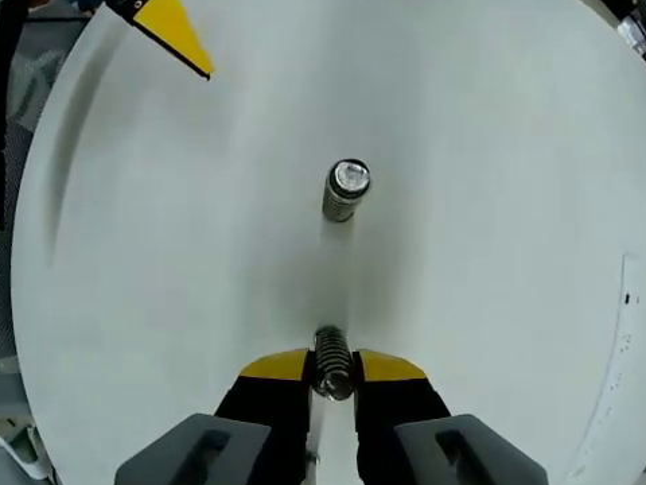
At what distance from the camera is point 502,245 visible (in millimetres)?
150

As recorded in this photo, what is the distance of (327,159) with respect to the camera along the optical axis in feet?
0.489

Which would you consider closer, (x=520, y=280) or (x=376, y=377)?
(x=376, y=377)

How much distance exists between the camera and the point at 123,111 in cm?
14.7

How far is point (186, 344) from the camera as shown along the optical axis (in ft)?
0.458

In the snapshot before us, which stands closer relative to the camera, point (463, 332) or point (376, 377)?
point (376, 377)

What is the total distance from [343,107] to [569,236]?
187 millimetres

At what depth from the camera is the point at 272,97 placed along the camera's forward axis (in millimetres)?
151

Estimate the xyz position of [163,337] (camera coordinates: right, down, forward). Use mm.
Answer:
(-91, 55, 139)

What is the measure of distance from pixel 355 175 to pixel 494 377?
15.7 cm

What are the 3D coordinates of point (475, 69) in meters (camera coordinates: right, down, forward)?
(0.112, -0.125, 0.158)

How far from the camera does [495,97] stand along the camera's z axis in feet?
0.515

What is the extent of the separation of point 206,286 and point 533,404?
0.788ft

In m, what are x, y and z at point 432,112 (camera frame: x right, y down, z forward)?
(0.068, -0.080, 0.154)

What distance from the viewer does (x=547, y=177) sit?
15.5cm

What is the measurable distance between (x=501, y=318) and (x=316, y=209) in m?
0.130

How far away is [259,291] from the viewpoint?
0.470 feet

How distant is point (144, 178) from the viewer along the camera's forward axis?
0.475 feet

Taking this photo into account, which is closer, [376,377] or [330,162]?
[376,377]

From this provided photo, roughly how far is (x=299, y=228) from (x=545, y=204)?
0.168 m

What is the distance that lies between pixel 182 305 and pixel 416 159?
15.4 centimetres
